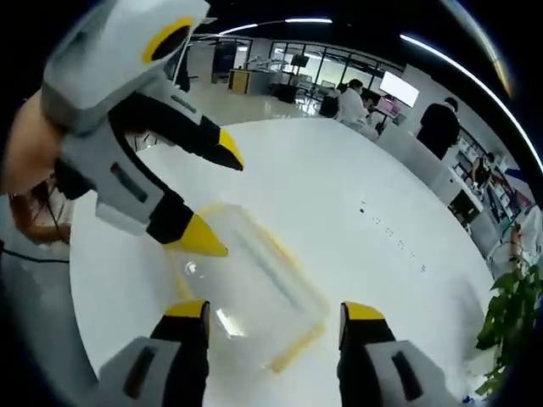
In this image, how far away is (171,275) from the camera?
0.690 feet

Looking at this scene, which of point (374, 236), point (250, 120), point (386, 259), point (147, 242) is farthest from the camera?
point (250, 120)

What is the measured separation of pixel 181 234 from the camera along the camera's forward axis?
0.096 metres

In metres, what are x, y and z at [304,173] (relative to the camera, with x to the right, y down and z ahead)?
(0.077, -0.105, 0.417)

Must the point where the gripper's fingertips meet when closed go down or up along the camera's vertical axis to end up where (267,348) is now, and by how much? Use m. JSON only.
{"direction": "down", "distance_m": 0.103}

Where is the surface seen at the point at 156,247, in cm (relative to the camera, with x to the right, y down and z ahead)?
(-17.9, 4.7, 23.2)

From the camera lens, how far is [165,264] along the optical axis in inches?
8.60

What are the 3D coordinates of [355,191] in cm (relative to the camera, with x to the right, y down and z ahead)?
(20.8, -6.4, 41.2)

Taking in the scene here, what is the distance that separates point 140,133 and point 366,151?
75.6 centimetres

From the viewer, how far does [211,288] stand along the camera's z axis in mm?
212

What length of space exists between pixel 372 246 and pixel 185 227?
32.6cm

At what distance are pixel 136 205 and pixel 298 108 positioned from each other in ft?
14.577

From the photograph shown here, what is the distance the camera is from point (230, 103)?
10.281 ft

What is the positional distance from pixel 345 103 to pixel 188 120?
2259 mm

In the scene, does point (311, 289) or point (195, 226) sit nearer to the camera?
point (195, 226)

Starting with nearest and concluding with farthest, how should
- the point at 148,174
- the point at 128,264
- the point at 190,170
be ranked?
1. the point at 148,174
2. the point at 128,264
3. the point at 190,170

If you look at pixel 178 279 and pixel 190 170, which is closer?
pixel 178 279

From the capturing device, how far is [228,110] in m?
2.815

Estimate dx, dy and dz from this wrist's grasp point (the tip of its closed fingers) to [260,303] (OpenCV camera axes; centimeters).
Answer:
(-2.6, 5.7, 8.3)

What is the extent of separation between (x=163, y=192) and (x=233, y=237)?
0.623ft

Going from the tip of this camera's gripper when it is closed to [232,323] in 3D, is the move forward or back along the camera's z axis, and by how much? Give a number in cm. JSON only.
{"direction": "forward", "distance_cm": 6.0}

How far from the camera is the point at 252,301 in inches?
8.32

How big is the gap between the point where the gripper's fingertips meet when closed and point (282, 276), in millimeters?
117

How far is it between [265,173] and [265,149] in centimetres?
11.3

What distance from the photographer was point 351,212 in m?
0.357

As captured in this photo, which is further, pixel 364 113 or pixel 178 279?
pixel 364 113

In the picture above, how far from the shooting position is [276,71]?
3.622 metres
